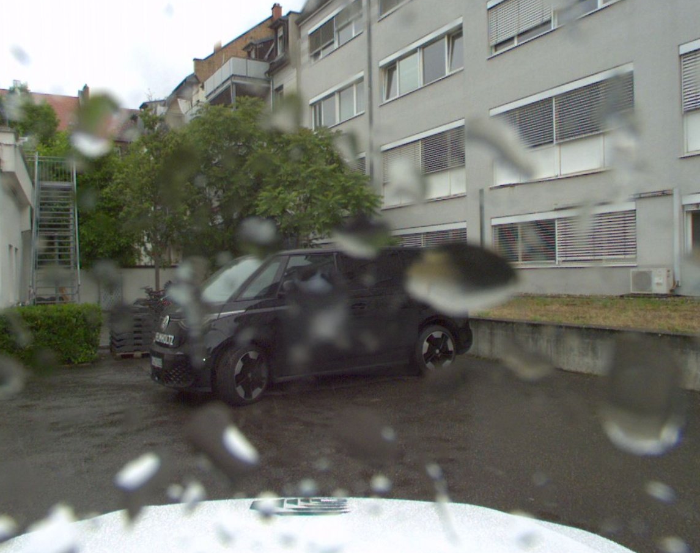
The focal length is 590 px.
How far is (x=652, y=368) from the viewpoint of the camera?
7.83 metres

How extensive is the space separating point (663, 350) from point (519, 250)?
926 cm

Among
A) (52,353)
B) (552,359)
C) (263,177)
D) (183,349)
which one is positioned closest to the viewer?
(183,349)

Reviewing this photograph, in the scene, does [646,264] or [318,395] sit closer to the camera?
[318,395]

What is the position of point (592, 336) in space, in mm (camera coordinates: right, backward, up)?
(3253, -8498, -800)

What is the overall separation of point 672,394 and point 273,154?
1698cm

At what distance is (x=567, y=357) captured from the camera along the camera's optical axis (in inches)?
348

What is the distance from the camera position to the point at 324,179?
18.4 m

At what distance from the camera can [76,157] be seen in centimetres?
2149

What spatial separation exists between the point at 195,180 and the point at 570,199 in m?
11.6

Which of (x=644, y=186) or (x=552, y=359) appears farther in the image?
(x=644, y=186)

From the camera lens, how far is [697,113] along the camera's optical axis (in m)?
12.9

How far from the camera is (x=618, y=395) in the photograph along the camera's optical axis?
23.8 ft

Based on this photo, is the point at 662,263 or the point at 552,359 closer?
the point at 552,359

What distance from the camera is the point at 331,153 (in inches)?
823

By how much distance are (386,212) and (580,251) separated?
7895 mm

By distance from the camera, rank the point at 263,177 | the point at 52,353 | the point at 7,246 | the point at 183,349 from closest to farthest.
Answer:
the point at 183,349, the point at 52,353, the point at 7,246, the point at 263,177

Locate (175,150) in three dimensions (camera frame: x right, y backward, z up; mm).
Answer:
(-5550, -18132, 3913)

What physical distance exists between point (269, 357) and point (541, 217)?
35.3 feet

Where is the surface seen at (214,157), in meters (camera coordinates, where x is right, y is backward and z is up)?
(-4.56, -19.23, 3.91)

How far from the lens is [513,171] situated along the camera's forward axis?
55.6 feet

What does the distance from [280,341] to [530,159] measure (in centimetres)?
1139

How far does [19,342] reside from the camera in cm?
947
